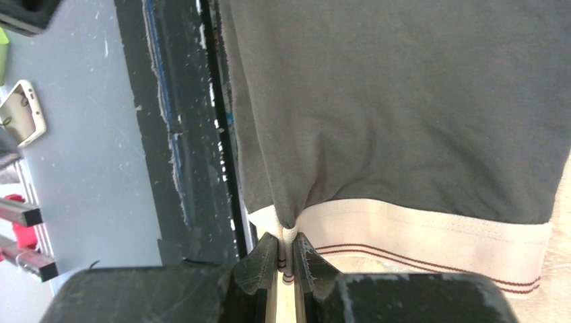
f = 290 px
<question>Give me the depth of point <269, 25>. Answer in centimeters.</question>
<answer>17.4 centimeters or so.</answer>
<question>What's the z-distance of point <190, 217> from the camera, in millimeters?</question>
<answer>It's about 287 millimeters away.</answer>
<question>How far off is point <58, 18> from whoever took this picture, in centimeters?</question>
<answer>Roughly 34.6 centimeters from the viewpoint.</answer>
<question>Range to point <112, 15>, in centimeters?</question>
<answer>28.3 centimeters, roughly.</answer>
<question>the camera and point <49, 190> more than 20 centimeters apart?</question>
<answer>yes</answer>
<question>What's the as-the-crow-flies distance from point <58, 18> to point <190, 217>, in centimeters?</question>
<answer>Around 29.6 centimeters, point to point.</answer>
